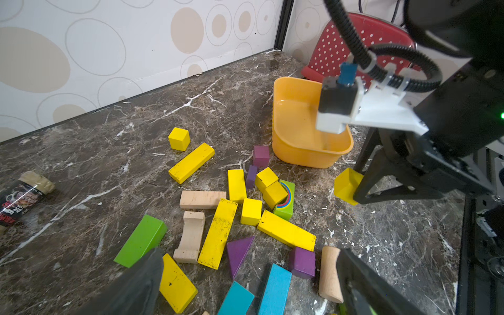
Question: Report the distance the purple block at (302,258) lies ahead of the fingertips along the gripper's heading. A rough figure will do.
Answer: 10 centimeters.

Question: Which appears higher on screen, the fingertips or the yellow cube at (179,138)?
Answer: In the photo, the yellow cube at (179,138) appears higher than the fingertips.

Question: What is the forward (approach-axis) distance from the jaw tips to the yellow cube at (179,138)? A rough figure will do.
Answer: 26 centimeters more.

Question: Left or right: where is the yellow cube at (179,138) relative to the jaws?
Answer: Left.

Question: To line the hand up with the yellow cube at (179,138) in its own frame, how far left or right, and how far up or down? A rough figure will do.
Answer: It's 14 centimeters left and 4 centimeters down in the gripper's frame.

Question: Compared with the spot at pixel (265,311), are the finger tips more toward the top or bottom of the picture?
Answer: The finger tips are closer to the top edge than the spot at pixel (265,311).

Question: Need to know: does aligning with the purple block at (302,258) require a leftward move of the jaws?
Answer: nope

